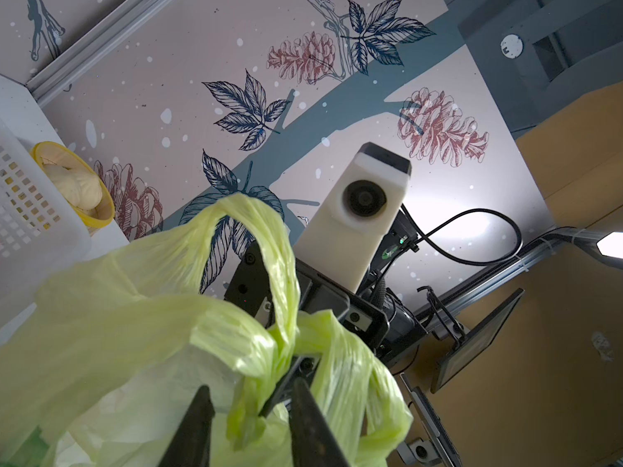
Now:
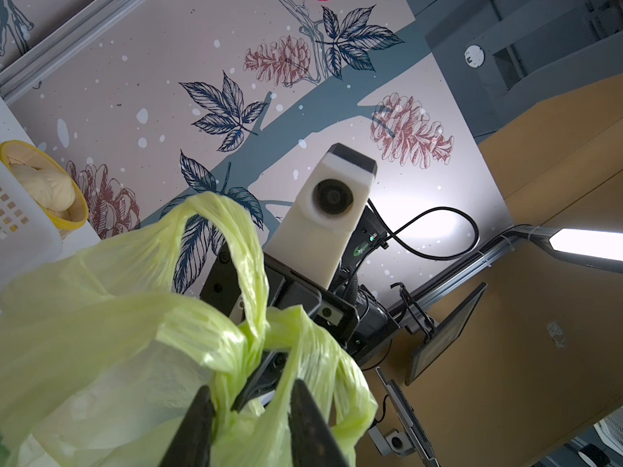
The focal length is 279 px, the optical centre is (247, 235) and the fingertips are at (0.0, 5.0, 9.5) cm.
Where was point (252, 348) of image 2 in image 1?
[282, 353]
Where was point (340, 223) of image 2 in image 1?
[372, 226]
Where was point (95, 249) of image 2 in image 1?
[126, 249]
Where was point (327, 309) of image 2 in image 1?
[355, 314]
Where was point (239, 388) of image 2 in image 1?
[268, 394]
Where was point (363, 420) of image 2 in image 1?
[397, 432]
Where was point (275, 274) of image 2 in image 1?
[303, 277]
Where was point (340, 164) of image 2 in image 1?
[373, 165]
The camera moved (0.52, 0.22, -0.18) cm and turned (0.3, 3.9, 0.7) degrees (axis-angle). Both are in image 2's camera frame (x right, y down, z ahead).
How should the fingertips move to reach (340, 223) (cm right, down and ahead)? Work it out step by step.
In image 1: (372, 226)
Lens distortion: small
With the camera's turn undone = (372, 226) rotated by (-0.3, -3.9, -0.7) degrees = (350, 226)
Shift in x = 350 - 340 = 10 px
Pixels from centre = 350 - 247 = 103 px
Depth = (focal length * move right - pixels from centre * move ahead) / shift = (279 * 0.52 - 103 * (-0.18)) / 10 = (145.08 - (-18.54)) / 10 = 163.62 / 10 = 16.4 cm
Right of the camera = (x - centre x) * depth / focal length = (340 - 247) * 16.4 / 279 = 5.5 cm
Down from the camera = (y - centre y) * depth / focal length = (223 - 235) * 16.4 / 279 = -0.7 cm
From the fingertips = (right, down, depth) - fingertips = (5.5, -0.7, 16.4) - (0.0, 5.0, 9.5) = (5.5, -5.7, 6.9) cm
Between the fingers? no
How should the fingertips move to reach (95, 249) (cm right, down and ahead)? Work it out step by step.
In image 1: (126, 249)
Lens distortion: small
With the camera's turn undone = (126, 249) rotated by (-0.3, -3.9, -0.7) degrees = (103, 253)
Shift in x = 103 - 95 = 8 px, too small to triangulate
Depth ~ 12.1 cm
Right of the camera = (x - centre x) * depth / focal length = (95 - 247) * 12.1 / 279 = -6.6 cm
Down from the camera = (y - centre y) * depth / focal length = (249 - 235) * 12.1 / 279 = 0.6 cm
From the fingertips = (right, down, depth) - fingertips = (-6.6, 0.6, 12.1) - (0.0, 5.0, 9.5) = (-6.6, -4.4, 2.6) cm
Between the fingers? no
